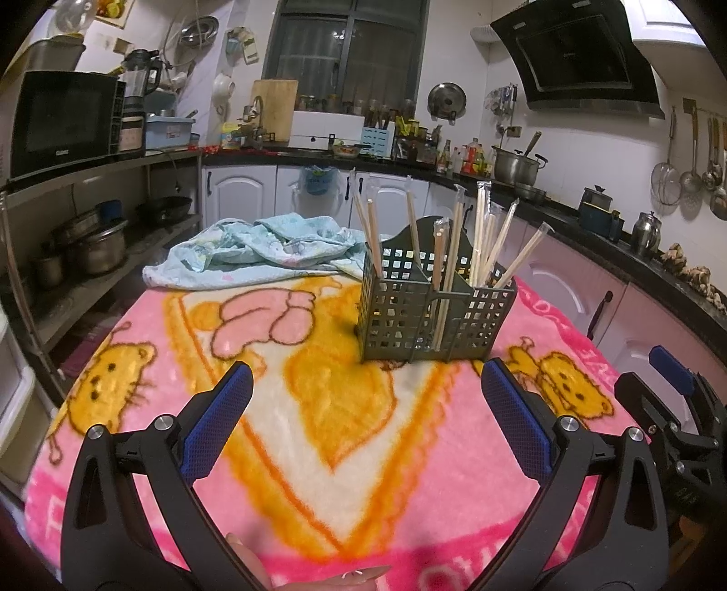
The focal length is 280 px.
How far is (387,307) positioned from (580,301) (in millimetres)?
545

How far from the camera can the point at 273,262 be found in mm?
494

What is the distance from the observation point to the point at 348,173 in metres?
1.364

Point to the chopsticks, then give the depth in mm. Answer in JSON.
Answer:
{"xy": [453, 255], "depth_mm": 326}

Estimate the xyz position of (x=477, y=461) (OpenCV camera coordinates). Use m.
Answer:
(0.105, 0.158, 0.207)

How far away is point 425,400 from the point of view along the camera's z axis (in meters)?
0.273

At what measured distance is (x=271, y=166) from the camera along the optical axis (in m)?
1.286

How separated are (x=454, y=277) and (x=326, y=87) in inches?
79.74

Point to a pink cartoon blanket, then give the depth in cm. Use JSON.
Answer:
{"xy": [346, 428], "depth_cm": 23.3}

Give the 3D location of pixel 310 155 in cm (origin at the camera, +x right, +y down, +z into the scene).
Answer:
(-28.7, -72.3, 137.3)

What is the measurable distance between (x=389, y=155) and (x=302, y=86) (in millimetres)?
866

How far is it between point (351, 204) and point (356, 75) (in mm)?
1147

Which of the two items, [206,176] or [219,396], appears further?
[206,176]

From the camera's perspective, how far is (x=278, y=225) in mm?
575

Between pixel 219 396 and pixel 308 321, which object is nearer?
pixel 219 396

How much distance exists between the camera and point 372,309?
0.938 ft

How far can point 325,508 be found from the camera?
160 mm

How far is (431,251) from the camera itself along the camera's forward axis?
1.116 feet

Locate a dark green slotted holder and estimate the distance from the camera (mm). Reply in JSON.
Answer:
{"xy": [432, 314], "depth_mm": 306}

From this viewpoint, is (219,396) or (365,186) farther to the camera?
(365,186)

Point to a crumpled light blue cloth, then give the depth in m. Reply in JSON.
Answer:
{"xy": [255, 250], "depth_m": 0.481}
